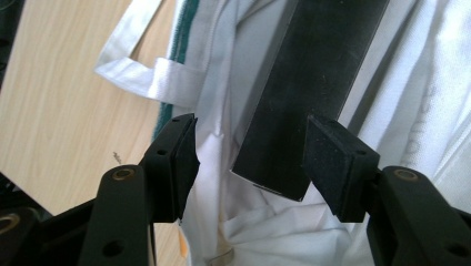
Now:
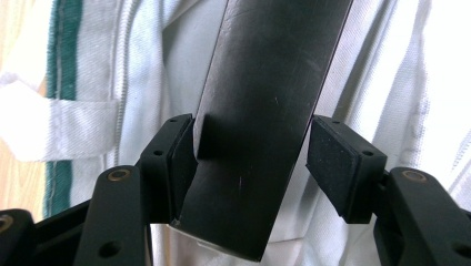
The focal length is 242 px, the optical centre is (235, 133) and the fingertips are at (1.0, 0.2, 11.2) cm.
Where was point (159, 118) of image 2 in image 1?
[226, 90]
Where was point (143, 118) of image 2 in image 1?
[216, 88]
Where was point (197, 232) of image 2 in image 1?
[249, 174]
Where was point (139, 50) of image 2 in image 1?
[220, 38]
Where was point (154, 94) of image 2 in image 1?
[226, 72]
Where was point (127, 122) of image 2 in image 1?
[204, 89]
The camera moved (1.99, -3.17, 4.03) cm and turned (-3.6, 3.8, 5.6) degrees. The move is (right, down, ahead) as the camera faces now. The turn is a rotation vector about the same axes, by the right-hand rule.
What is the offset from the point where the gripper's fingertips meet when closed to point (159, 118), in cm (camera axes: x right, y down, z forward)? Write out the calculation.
Match in image 1: (226, 90)
Lens distortion: small
Without the rotation = (226, 90) rotated by (3.6, -3.8, -5.6) degrees = (205, 76)
Parallax in x = 205 − 159 = 46 px
Pixels from centre = 205 − 235 = -30 px
Depth = (focal length × move right − pixels from centre × move ahead) / parallax = (242 × 1.99 − (-30) × 4.03) / 46 = (481.58 − (-120.9)) / 46 = 602.48 / 46 = 13.1 cm
Right of the camera = (x − centre x) × depth / focal length = (159 − 235) × 13.1 / 242 = -4.1 cm
Down from the camera = (y − centre y) × depth / focal length = (118 − 133) × 13.1 / 242 = -0.8 cm
Offset = (right, down, depth) − fingertips = (-4.1, -0.8, 13.1) − (1.0, 0.2, 11.2) = (-5.1, -1.0, 1.9) cm
Between the fingers? no
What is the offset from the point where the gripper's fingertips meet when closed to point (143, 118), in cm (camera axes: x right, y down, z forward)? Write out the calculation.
Match in image 1: (216, 88)
Lens distortion: small
Without the rotation = (216, 88) rotated by (3.6, -3.8, -5.6) degrees = (194, 75)
Parallax in x = 194 − 143 = 51 px
Pixels from centre = 194 − 235 = -41 px
Depth = (focal length × move right − pixels from centre × move ahead) / parallax = (242 × 1.99 − (-41) × 4.03) / 51 = (481.58 − (-165.23)) / 51 = 646.81 / 51 = 12.7 cm
Right of the camera = (x − centre x) × depth / focal length = (143 − 235) × 12.7 / 242 = -4.8 cm
Down from the camera = (y − centre y) × depth / focal length = (118 − 133) × 12.7 / 242 = -0.8 cm
Offset = (right, down, depth) − fingertips = (-4.8, -0.8, 12.7) − (1.0, 0.2, 11.2) = (-5.8, -1.0, 1.5) cm
Between the fingers? no
